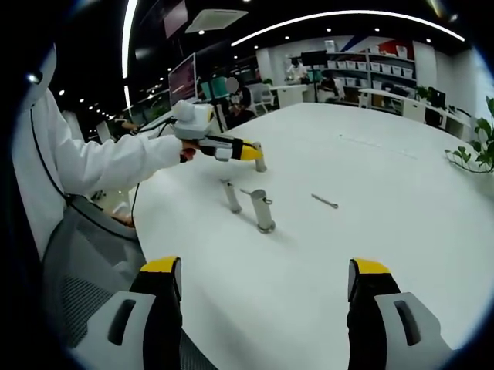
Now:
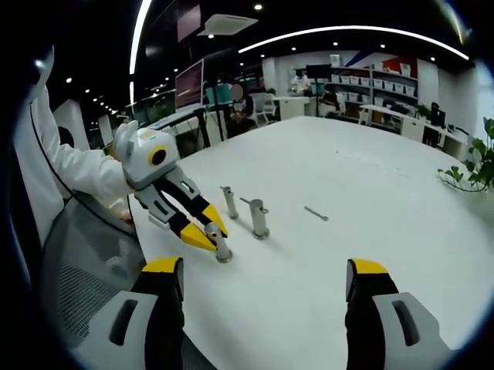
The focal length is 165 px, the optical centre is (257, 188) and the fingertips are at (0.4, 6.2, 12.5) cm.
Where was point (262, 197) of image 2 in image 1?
[264, 187]
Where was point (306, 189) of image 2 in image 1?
[312, 175]
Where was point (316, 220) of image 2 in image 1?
[325, 208]
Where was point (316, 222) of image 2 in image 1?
[325, 210]
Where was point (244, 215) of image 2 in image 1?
[246, 208]
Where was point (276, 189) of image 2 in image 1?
[280, 178]
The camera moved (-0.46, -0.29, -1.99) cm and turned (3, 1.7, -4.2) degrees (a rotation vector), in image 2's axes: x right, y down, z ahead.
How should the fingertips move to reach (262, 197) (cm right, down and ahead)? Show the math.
Match in image 1: (264, 187)
Lens distortion: small
Without the rotation = (264, 187) rotated by (-3, -1.7, 4.2) degrees = (259, 196)
Shift in x = 259 - 262 = -3 px, too small to triangulate
Depth by eye ≈ 33.9 cm
Right of the camera = (x - centre x) · depth / focal length = (262 - 257) · 33.9 / 165 = 1.0 cm
Down from the camera = (y - centre y) · depth / focal length = (197 - 188) · 33.9 / 165 = 1.8 cm
From the fingertips = (right, down, depth) - fingertips = (1.0, 1.8, 33.9) - (0.4, 6.2, 12.5) = (0.6, -4.4, 21.4) cm
If I closed now, would that point be between the fingertips? no
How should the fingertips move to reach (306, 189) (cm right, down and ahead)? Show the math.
Match in image 1: (312, 175)
Lens distortion: small
Without the rotation = (312, 175) rotated by (-3, -1.7, 4.2) degrees = (307, 188)
Shift in x = 307 - 306 = 1 px, too small to triangulate
Depth by eye ≈ 34.5 cm
Right of the camera ≈ 10.7 cm
Down from the camera ≈ 0.1 cm
From the fingertips = (right, down, depth) - fingertips = (10.7, 0.1, 34.5) - (0.4, 6.2, 12.5) = (10.3, -6.1, 22.0) cm
If I closed now, would that point be between the fingertips? no
